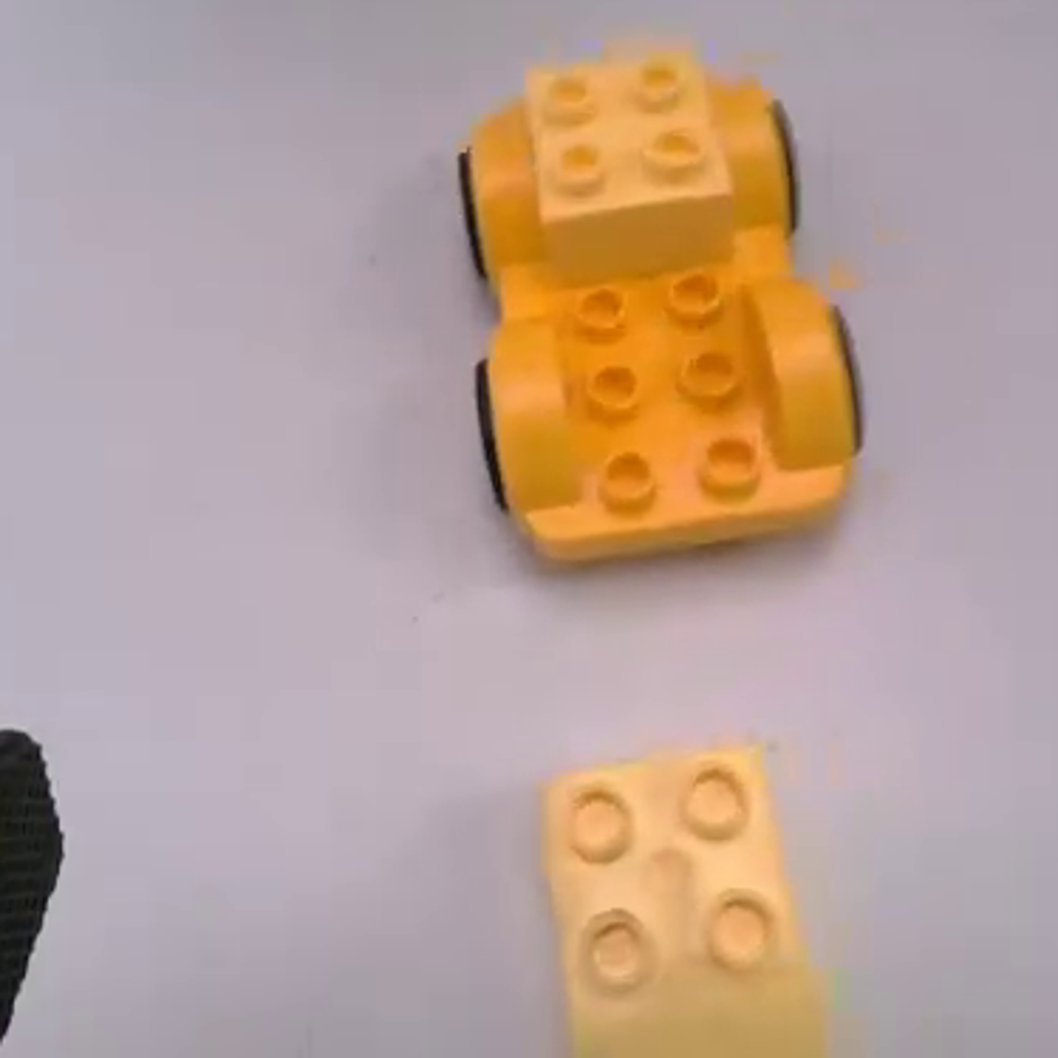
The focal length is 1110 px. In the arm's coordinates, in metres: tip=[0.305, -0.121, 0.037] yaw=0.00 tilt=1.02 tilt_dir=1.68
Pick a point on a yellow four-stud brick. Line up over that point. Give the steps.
Yellow four-stud brick: at (683, 1000)
Where the gripper would land: (665, 888)
Gap right in the image ≈ 0.002 m
Gap up in the image ≈ -0.013 m
Image right, in the arm's axes = (cos(yaw), sin(yaw)) = (cos(0.00), sin(0.00)) = (1.000, 0.000)
Image up, in the arm's axes = (-sin(yaw), cos(yaw)) = (0.000, 1.000)
Move = gap right × image right + gap up × image up = 0.002 × (1.000, 0.000) + (-0.013) × (0.000, 1.000) = (0.002, -0.013) m
New position = tip + move = (0.305, -0.121) + (0.002, -0.013) = (0.307, -0.134) m
Length of the move = √(0.002² + (-0.013)²) = 0.013 m
Lined up to begin with (within 0.02 m)? 0.013 < 0.02, so yes
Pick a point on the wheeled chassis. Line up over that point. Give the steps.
Wheeled chassis: at (663, 349)
Where the gripper would land: (665, 888)
Gap right in the image ≈ 0.004 m
Gap up in the image ≈ 0.081 m
Image right, in the arm's axes = (cos(yaw), sin(yaw)) = (cos(0.00), sin(0.00)) = (1.000, 0.000)
Image up, in the arm's axes = (-sin(yaw), cos(yaw)) = (0.000, 1.000)
Move = gap right × image right + gap up × image up = 0.004 × (1.000, 0.000) + 0.081 × (0.000, 1.000) = (0.004, 0.081) m
New position = tip + move = (0.305, -0.121) + (0.004, 0.081) = (0.309, -0.040) m
Length of the move = √(0.004² + 0.081²) = 0.081 m
Lined up to begin with (within 0.02 m)? 0.081 ≥ 0.02, so no
